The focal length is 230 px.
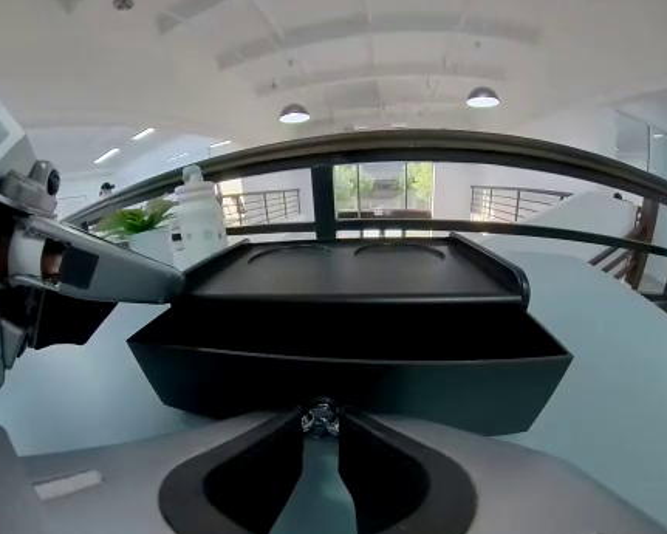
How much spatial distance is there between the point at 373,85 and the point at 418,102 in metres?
1.536

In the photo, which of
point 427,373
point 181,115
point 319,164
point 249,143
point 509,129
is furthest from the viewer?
point 249,143

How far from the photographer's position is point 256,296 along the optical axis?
14.8 centimetres

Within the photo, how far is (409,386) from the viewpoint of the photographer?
10.5 centimetres

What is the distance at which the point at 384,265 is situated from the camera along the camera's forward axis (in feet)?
0.600

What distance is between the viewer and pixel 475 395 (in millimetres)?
102

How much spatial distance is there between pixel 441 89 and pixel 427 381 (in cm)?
691.1

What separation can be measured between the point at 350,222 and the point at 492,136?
0.432 metres

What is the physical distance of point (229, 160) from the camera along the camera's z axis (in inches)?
25.69

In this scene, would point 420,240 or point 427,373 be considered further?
point 420,240

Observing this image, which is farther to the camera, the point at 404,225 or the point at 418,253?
the point at 404,225

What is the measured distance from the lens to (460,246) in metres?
0.217

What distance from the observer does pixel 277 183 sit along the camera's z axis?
697.8cm

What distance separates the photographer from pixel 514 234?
0.576 m

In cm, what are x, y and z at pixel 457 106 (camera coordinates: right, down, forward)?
(343.5, -450.5, 553.7)

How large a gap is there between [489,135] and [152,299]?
0.708 metres

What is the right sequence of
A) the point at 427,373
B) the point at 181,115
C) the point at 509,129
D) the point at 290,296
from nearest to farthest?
the point at 427,373, the point at 290,296, the point at 181,115, the point at 509,129

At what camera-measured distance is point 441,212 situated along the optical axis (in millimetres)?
7194

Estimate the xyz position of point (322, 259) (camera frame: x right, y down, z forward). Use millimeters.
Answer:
(-10, -7, 208)

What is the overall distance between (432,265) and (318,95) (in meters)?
6.588

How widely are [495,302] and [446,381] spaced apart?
7.0 centimetres

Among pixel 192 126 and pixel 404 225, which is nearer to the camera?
pixel 404 225

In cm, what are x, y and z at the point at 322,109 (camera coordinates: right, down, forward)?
(-25.8, -437.3, 590.8)
